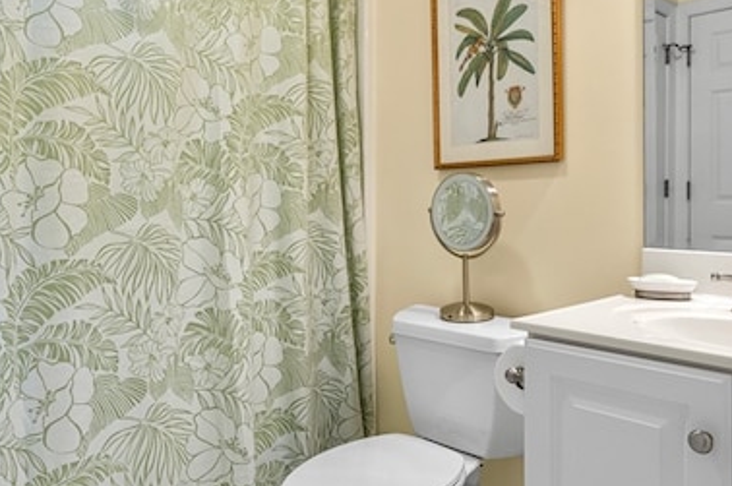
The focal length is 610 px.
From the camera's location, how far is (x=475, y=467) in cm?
156

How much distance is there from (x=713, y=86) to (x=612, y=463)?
0.91 m

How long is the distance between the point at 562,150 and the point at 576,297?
39 centimetres

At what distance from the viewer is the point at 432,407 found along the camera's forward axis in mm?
1665

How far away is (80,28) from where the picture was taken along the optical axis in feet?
4.81

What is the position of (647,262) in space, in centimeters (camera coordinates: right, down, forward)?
(67, 4, 148)

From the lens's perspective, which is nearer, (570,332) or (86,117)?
(570,332)

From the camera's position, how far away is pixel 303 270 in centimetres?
189

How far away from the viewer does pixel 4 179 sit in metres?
1.34

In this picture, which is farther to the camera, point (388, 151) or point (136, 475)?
point (388, 151)

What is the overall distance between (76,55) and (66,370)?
0.77m

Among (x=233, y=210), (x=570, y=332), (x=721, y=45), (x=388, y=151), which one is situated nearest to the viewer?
(x=570, y=332)

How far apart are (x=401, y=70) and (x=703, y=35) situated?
0.89 meters

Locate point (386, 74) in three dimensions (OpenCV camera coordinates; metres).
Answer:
(0.07, -0.57, 2.06)

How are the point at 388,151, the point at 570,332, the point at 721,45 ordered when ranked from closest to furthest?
the point at 570,332
the point at 721,45
the point at 388,151

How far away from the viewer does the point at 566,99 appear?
1.61 metres

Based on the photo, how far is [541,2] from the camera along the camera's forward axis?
1.62 metres

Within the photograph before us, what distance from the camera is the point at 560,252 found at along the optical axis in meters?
1.64

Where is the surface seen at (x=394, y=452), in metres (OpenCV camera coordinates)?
(0.07, 0.51, 1.53)

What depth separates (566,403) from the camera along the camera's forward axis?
42.2 inches

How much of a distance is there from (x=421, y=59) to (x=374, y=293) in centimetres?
80

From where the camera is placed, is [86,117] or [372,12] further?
[372,12]

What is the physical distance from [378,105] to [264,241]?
63 cm
